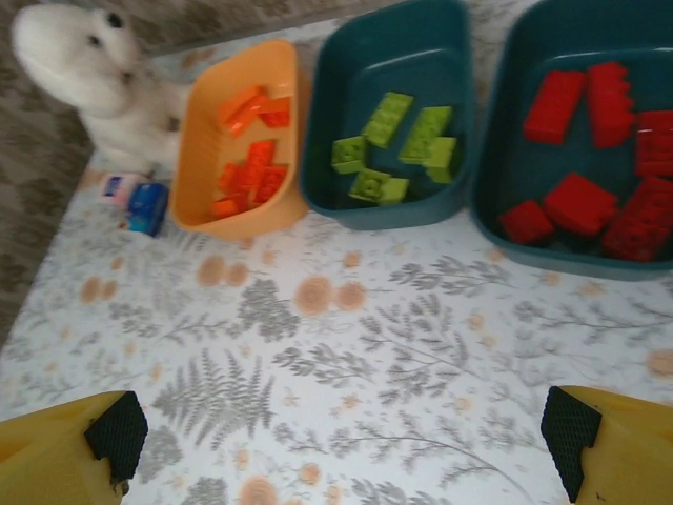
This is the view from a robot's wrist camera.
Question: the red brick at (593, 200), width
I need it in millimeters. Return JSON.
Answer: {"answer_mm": 45}

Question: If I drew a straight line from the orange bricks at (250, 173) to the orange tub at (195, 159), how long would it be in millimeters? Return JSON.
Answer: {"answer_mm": 76}

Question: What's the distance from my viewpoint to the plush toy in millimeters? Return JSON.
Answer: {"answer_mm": 465}

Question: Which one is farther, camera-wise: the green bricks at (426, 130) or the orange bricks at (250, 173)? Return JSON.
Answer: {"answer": "orange bricks"}

